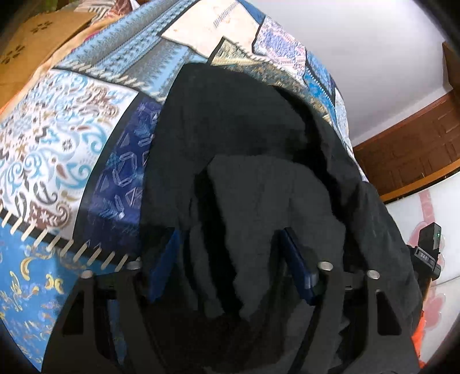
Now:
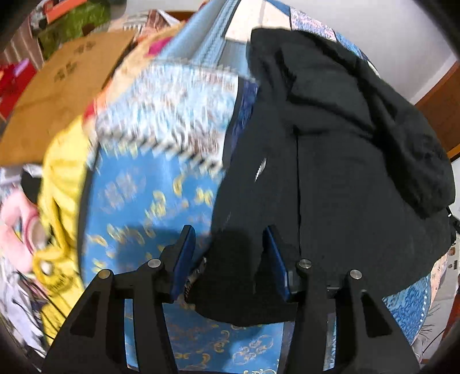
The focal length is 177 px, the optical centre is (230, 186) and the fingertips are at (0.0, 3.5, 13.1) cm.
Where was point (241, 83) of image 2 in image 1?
[134, 105]
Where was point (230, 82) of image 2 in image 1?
[115, 106]
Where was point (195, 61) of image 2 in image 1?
[98, 69]
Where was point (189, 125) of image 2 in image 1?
[32, 191]
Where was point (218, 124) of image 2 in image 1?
[70, 183]
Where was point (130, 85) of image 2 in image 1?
[17, 103]
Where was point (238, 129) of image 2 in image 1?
[106, 184]
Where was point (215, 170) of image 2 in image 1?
[64, 252]
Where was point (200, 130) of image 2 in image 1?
[45, 197]
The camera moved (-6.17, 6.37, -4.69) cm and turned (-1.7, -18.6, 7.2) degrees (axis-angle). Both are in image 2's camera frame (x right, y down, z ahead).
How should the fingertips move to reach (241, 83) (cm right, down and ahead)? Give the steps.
In image 1: (134, 105)
Lens distortion: too large to triangulate
Estimated depth ≈ 19.2 cm
Right of the camera ≈ 1.3 cm
Down from the camera ≈ -12.7 cm
From the fingertips = (right, down, depth) - fingertips = (1.3, -12.7, 19.2) - (0.0, 3.5, 13.1) = (1.3, -16.2, 6.1) cm
Between the fingers? no
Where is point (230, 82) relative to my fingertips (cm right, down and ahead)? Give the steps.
In image 1: (115, 106)
Lens distortion: too large to triangulate
Estimated depth ≈ 18.5 cm
Right of the camera ≈ -0.1 cm
Down from the camera ≈ -12.4 cm
From the fingertips = (right, down, depth) - fingertips = (-0.1, -12.4, 18.5) - (0.0, 3.5, 13.1) = (-0.1, -15.9, 5.4) cm
Between the fingers? no
